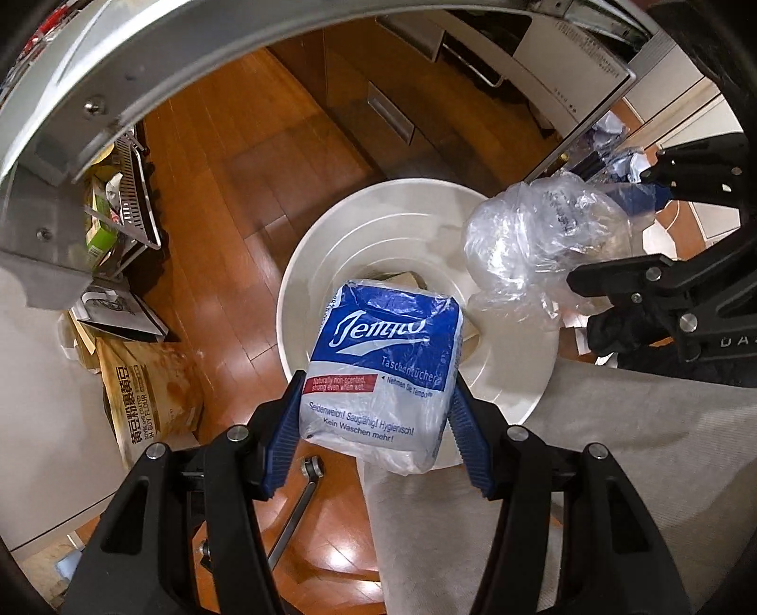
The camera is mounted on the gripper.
34 mm wide hole, the blue-and-white tissue pack pass or not
Return JSON.
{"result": false}
Of the blue-and-white tissue pack and the round white trash bin, which is a longer way from the camera? Return JSON.
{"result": "round white trash bin"}
